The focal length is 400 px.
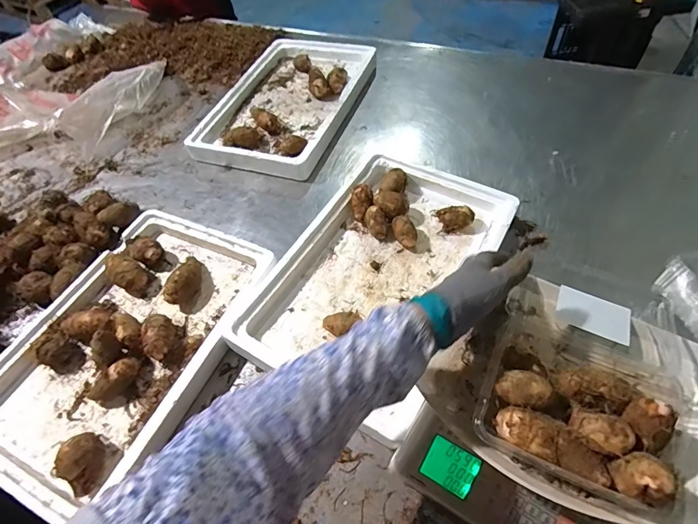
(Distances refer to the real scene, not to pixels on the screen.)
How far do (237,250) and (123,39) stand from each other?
3.455ft

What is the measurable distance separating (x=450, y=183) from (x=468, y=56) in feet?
1.793

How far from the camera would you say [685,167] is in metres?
0.796

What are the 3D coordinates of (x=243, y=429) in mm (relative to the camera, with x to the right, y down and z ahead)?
(-79, 125, 297)

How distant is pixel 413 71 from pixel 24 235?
0.955 metres

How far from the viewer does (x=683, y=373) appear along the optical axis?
443 millimetres

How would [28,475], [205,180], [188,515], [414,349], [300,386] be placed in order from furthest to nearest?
[205,180] > [28,475] > [414,349] > [300,386] > [188,515]

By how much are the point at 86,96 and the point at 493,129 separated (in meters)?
0.943

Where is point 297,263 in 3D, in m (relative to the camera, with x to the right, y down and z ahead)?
(-0.086, 0.002, 0.657)

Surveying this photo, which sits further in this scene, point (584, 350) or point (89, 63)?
point (89, 63)

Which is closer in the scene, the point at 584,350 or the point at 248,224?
the point at 584,350

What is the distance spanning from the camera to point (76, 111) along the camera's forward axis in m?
0.935

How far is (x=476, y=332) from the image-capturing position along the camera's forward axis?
48.1cm

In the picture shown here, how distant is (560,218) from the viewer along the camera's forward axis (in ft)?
2.417

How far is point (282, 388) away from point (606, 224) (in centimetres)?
69.2

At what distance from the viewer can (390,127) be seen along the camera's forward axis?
3.021ft

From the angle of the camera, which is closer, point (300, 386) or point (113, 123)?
point (300, 386)

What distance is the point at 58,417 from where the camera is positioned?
1.852 feet

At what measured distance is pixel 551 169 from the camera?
81.2cm

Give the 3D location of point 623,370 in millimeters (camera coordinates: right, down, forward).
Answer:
(309, 122, 446)

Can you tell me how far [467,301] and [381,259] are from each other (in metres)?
0.307

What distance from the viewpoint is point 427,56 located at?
1075 millimetres

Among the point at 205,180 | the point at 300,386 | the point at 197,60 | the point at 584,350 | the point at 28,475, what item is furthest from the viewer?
the point at 197,60
